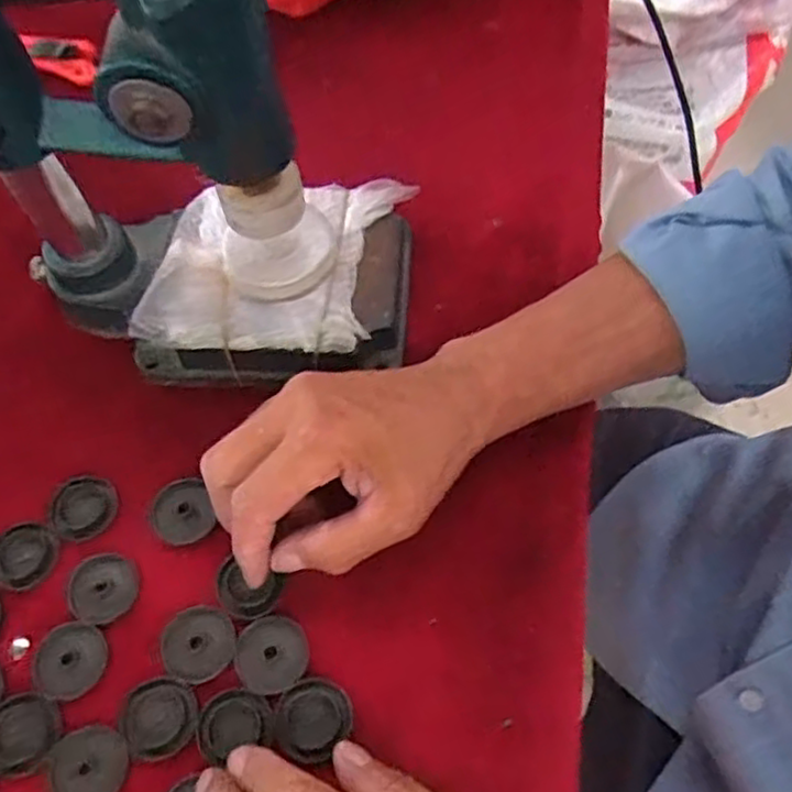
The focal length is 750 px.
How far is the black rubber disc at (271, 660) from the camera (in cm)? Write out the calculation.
Endpoints: (271, 615), (271, 696)
True size ≈ 3.6 cm
Size in pixels = 696 − 615 = 81 px
Distance = focal length × true size / size in pixels = 750 × 3.6 / 81 = 33.3 cm
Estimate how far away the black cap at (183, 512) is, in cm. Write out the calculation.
Endpoints: (170, 483), (192, 544)
True size ≈ 3.2 cm
Size in pixels = √((192 − 170)² + (544 − 483)²) = 65 px
Distance = focal length × true size / size in pixels = 750 × 3.2 / 65 = 36.9 cm
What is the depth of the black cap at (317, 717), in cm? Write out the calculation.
Endpoints: (313, 677), (313, 767)
True size ≈ 3.9 cm
Size in pixels = 767 − 677 = 90 px
Distance = focal length × true size / size in pixels = 750 × 3.9 / 90 = 32.5 cm
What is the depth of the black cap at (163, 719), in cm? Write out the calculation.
Endpoints: (158, 678), (158, 760)
True size ≈ 3.6 cm
Size in pixels = 760 − 678 = 82 px
Distance = focal length × true size / size in pixels = 750 × 3.6 / 82 = 32.9 cm
